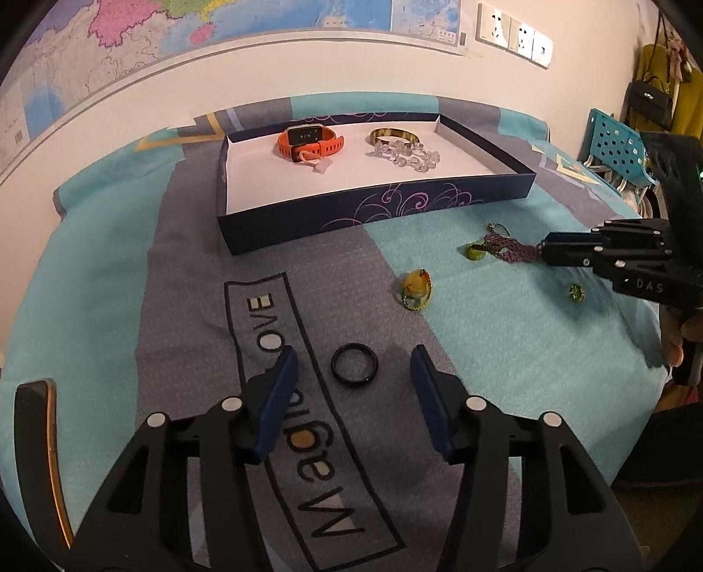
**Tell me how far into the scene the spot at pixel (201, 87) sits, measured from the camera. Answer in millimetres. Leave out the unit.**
259

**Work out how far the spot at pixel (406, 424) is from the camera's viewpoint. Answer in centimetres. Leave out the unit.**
10.8

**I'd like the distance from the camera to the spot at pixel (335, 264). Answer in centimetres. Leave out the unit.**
16.9

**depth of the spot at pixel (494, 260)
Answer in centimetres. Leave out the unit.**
17.8

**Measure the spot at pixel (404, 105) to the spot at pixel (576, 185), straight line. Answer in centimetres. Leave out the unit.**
31.2

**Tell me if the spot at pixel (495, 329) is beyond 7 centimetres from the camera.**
yep

